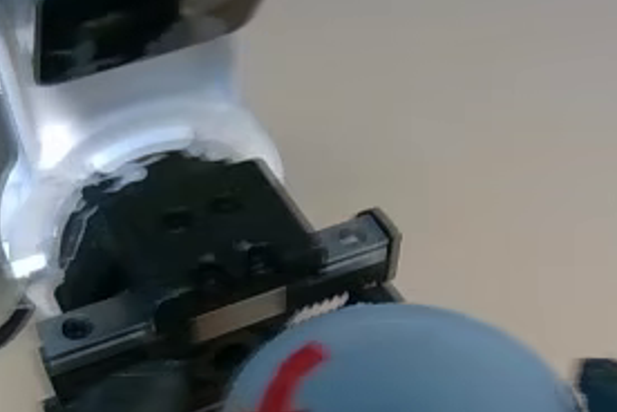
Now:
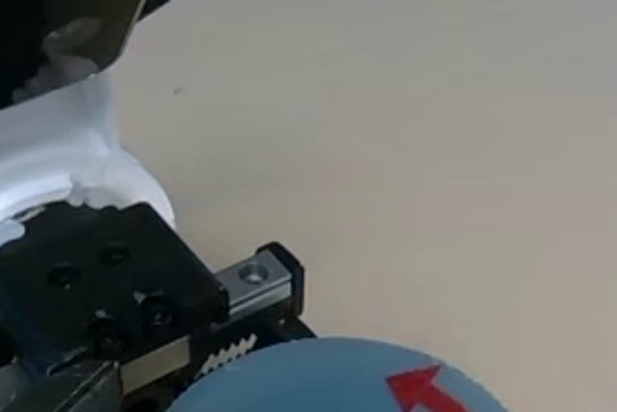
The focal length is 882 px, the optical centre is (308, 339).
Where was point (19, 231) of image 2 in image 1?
[141, 174]
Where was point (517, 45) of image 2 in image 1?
[551, 61]
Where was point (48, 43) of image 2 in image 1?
[186, 4]
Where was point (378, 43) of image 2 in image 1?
[417, 54]
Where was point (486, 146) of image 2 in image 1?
[520, 153]
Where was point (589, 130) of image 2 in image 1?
out of view
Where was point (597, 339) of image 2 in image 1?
out of view
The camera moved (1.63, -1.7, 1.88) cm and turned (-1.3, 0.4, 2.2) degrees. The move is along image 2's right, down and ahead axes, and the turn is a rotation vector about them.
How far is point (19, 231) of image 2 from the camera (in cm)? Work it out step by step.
Same point in image 1: (141, 174)
Lens distortion: small
With the camera's turn undone = (141, 174) rotated by (1.3, -0.4, -2.2) degrees = (127, 160)
Disparity in x = 127 − 19 = 108 px
Pixels from centre = 127 − 308 = -181 px
Depth = (focal length × move right − pixels from centre × move ahead) ÷ disparity = (882 × 1.63 − (-181) × 1.88) ÷ 108 = (1437.66 − (-340.28)) ÷ 108 = 1777.94 ÷ 108 = 16.5 cm
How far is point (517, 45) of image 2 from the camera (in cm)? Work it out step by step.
Same point in image 1: (551, 61)
Lens distortion: small
With the camera's turn undone = (551, 61) rotated by (1.3, -0.4, -2.2) degrees = (535, 30)
Disparity in x = 535 − 517 = 18 px
Pixels from centre = 535 − 308 = 227 px
Depth = (focal length × move right − pixels from centre × move ahead) ÷ disparity = (882 × 1.63 − 227 × 1.88) ÷ 18 = (1437.66 − 426.76) ÷ 18 = 1010.9 ÷ 18 = 56.2 cm
